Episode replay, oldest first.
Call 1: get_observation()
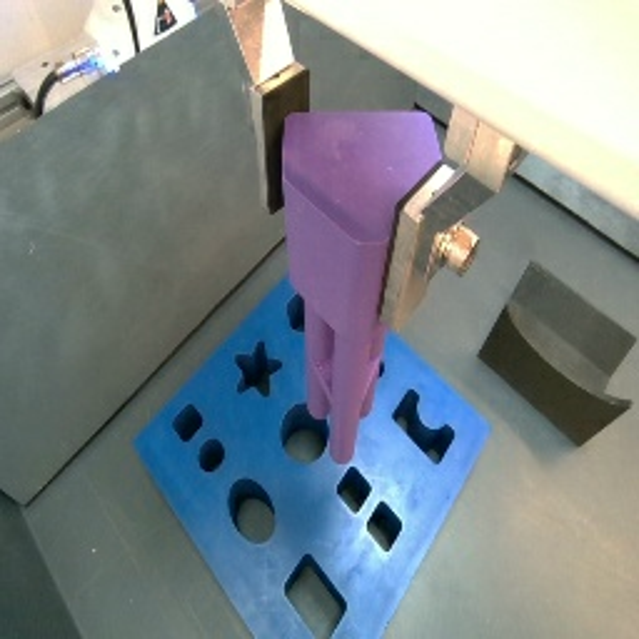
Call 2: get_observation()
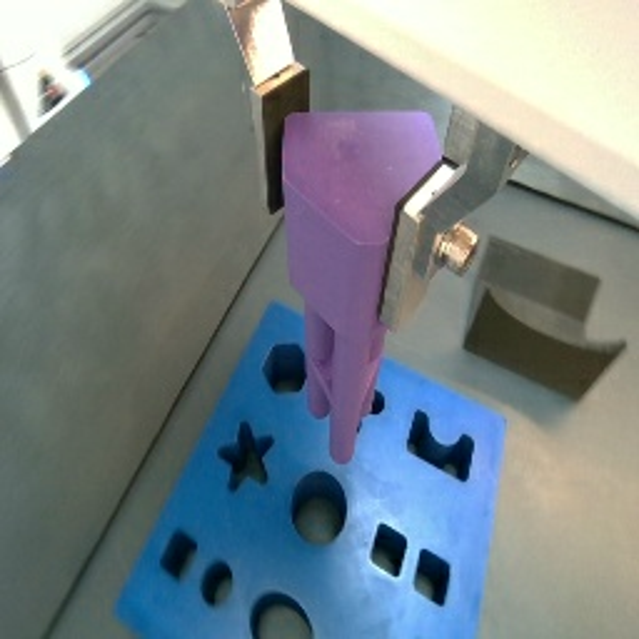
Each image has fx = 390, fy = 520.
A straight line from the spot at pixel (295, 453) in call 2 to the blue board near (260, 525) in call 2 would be 2 inches long.
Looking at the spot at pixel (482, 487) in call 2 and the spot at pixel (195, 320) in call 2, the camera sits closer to the spot at pixel (482, 487) in call 2.
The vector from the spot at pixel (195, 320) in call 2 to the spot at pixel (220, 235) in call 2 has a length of 3 inches.
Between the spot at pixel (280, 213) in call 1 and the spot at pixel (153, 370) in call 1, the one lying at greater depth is the spot at pixel (280, 213) in call 1.
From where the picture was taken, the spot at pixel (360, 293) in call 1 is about 5 inches away.
